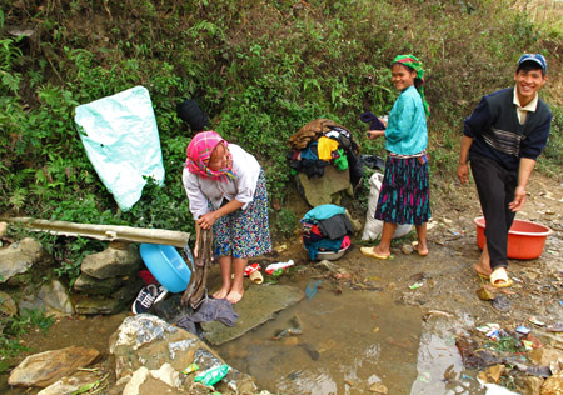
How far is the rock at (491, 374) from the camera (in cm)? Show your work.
Edges: (477, 377), (505, 369)
Physical span ≈ 18.6 cm
Span in pixels = √((505 - 477)² + (377 - 369)²) = 29 px
Focal length ≈ 430 px
Distance = focal length × physical span / span in pixels = 430 × 18.6 / 29 = 275.8 cm
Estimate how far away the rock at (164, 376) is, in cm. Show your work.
Edges: (150, 370), (180, 386)
Physical span ≈ 20.2 cm
Span in pixels = √((180 - 150)² + (386 - 370)²) = 34 px
Distance = focal length × physical span / span in pixels = 430 × 20.2 / 34 = 255.5 cm
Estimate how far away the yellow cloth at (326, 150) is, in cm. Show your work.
Edges: (324, 135), (324, 161)
Physical span ≈ 29.5 cm
Span in pixels = 161 - 135 = 26 px
Distance = focal length × physical span / span in pixels = 430 × 29.5 / 26 = 487.9 cm
